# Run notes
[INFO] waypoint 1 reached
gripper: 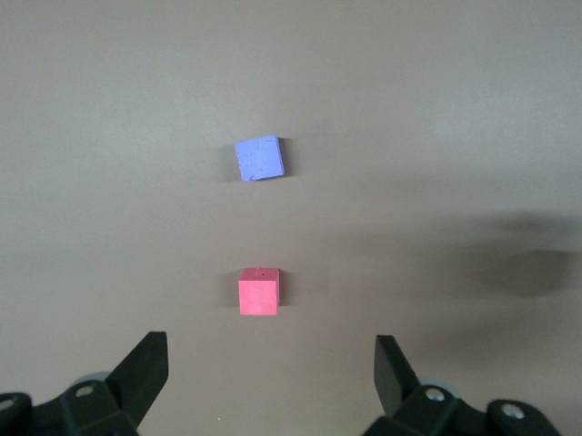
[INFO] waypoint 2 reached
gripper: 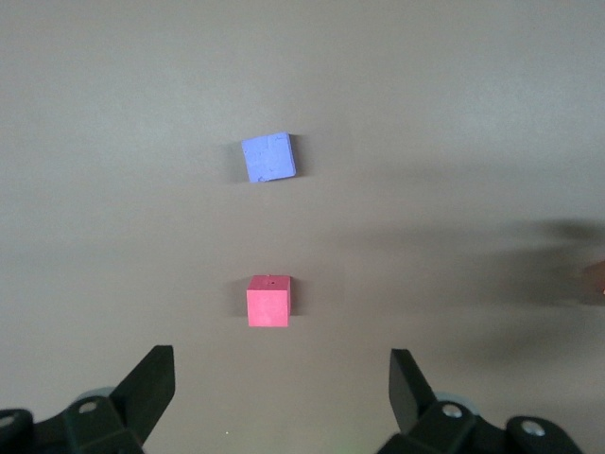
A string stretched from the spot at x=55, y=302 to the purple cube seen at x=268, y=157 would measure 45 cm.
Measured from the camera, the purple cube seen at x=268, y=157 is 49 cm away.
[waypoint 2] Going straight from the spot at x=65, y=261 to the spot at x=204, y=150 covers 30 cm.
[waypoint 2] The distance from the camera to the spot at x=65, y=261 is 59 cm.
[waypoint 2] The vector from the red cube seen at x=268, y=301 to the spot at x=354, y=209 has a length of 19 cm.
